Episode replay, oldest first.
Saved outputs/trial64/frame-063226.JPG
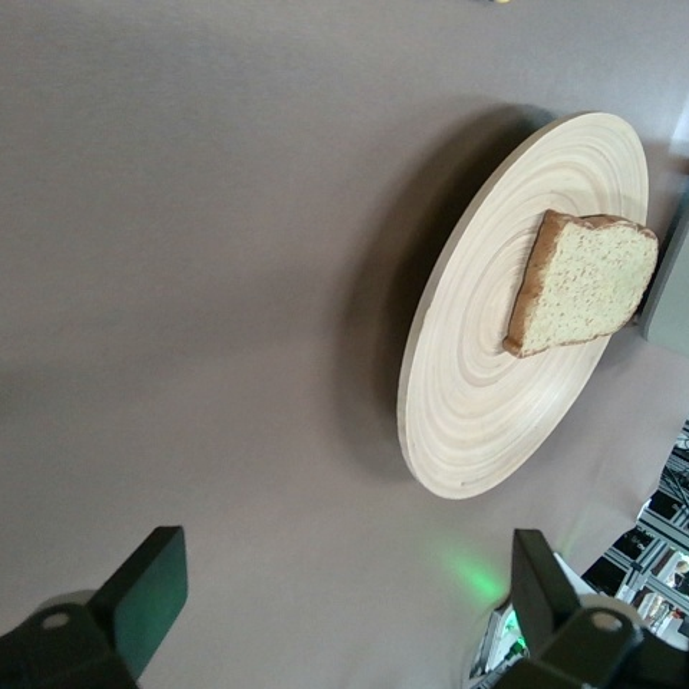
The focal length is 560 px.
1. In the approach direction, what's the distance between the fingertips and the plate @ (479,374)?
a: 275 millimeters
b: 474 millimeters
a
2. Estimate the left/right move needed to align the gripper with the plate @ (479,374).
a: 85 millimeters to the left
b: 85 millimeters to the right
b
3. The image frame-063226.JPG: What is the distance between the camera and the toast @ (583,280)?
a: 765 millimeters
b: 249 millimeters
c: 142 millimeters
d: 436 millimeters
d
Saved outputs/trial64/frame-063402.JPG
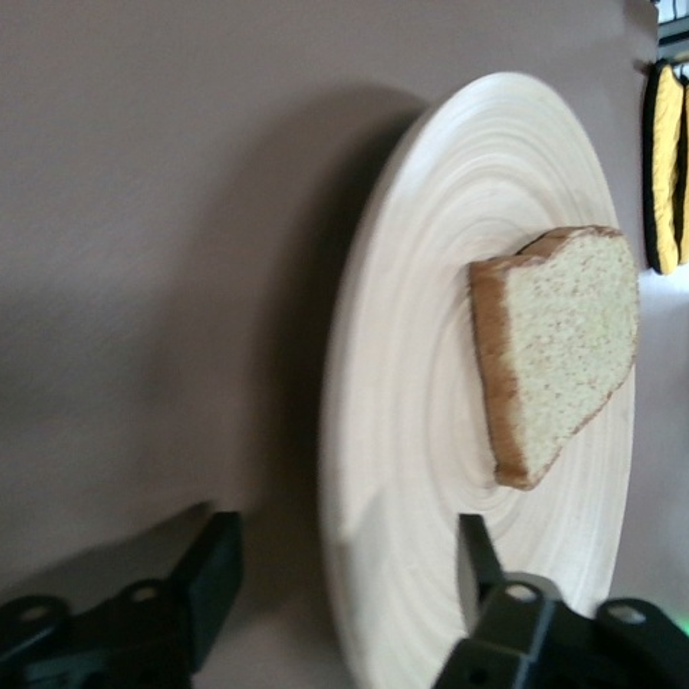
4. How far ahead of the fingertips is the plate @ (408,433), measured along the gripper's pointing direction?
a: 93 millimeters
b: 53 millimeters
b
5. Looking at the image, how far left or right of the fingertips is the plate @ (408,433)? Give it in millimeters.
20 millimeters to the right
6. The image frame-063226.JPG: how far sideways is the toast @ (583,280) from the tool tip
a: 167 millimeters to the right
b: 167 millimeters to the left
a
